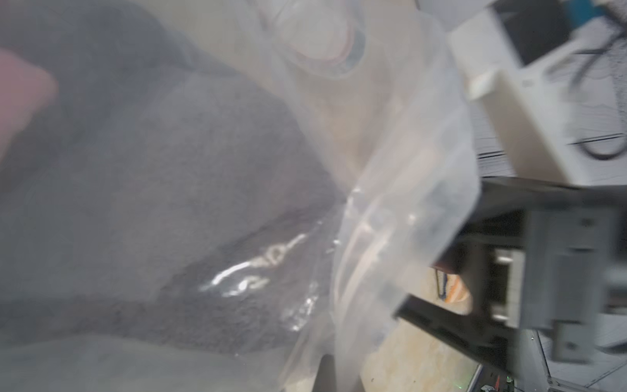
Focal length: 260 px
Tell me how far into the scene the spot at pixel (548,43) sits, measured from the camera. (in centimeters) A rough figure will do. Number only. 11
Tell me how far into the scene the spot at pixel (557,297) sits, measured from the camera. (in centimeters) A rough figure will do. Number only. 9
Tell me how far into the scene the spot at pixel (582,255) sits, measured from the camera. (in centimeters) A rough figure will do. Number only. 9
Tell me how far into the scene the spot at pixel (538,323) sits, measured from the camera. (in centimeters) A rough figure will do. Number only. 10
Tell me how far into the scene the spot at pixel (546,217) sits, measured from the camera. (in centimeters) A rough figure will do. Number only. 9
